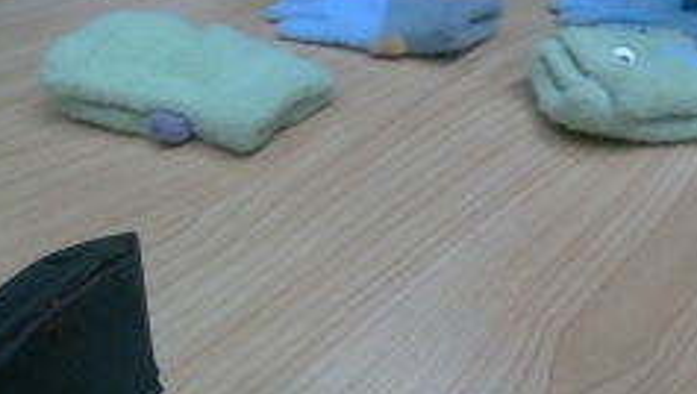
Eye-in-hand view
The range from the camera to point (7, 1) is 16.4 inches.
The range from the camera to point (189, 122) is 10.0 inches.
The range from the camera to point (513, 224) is 8.1 inches.
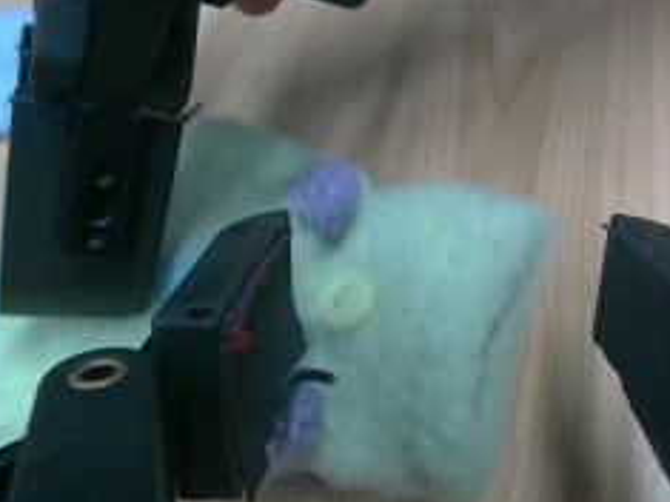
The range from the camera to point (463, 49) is 7.3 inches.
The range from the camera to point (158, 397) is 2.6 inches.
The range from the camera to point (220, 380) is 2.8 inches.
